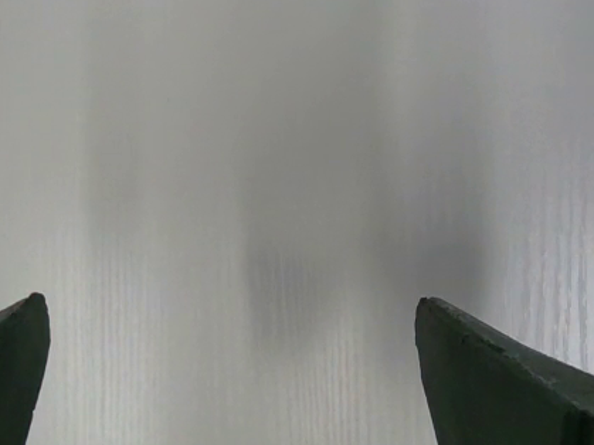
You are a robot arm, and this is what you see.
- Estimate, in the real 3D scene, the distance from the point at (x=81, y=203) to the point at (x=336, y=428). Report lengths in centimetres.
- Estimated: 14.0 cm.
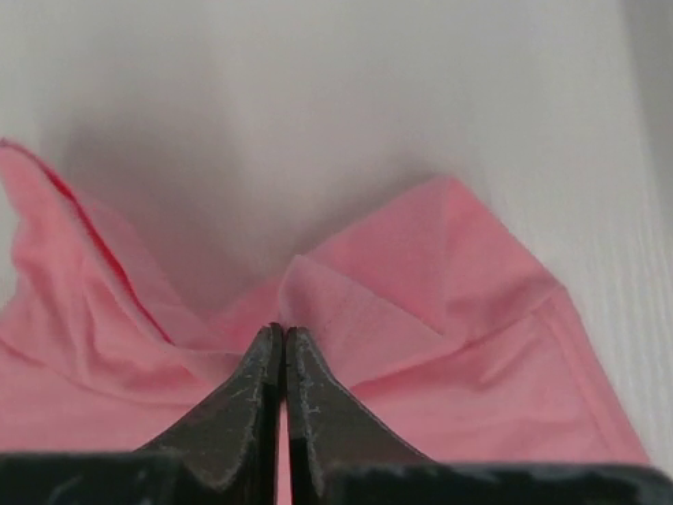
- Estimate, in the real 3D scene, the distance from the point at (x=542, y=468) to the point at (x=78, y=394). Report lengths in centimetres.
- Estimated: 21.6 cm.
